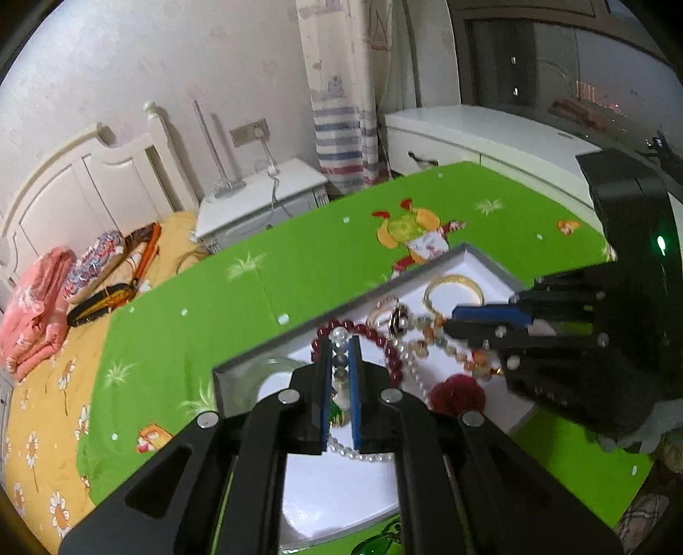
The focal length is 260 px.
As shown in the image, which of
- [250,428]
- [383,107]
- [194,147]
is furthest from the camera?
[194,147]

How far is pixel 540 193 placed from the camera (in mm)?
365

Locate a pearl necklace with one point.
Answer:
(340,337)

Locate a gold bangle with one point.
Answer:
(453, 290)

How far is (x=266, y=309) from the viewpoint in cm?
29.4

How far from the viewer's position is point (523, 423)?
0.133 metres

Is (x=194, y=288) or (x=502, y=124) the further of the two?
(x=502, y=124)

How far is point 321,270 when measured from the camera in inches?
12.74

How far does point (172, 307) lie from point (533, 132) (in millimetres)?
864

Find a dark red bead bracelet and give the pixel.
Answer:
[393,359]

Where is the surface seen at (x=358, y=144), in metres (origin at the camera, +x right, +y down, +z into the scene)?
(0.065, -0.511, 0.897)

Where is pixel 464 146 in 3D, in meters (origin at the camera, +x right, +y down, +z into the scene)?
(0.279, -0.304, 0.492)

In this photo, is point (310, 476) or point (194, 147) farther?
point (194, 147)

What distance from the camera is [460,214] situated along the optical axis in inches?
13.83

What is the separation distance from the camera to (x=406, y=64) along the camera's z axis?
2.084 feet

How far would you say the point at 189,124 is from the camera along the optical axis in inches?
34.48

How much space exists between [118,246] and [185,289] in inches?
28.20

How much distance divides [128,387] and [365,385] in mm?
340

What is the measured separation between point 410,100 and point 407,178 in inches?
20.98

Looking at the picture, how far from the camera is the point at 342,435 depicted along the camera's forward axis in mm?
180
